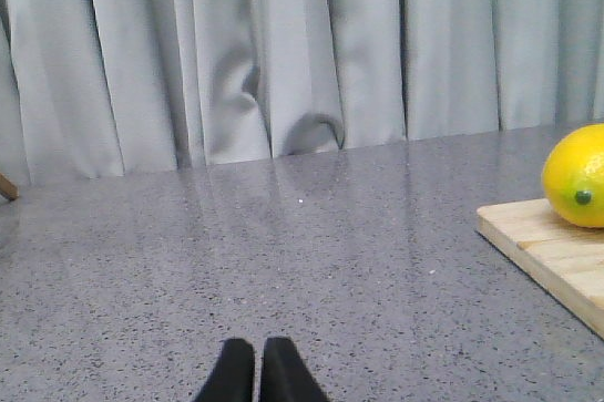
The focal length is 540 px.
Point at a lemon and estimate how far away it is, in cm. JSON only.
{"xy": [582, 176], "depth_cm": 32.1}
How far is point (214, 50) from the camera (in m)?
0.677
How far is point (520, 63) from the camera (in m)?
0.694
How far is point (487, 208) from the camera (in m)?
0.408
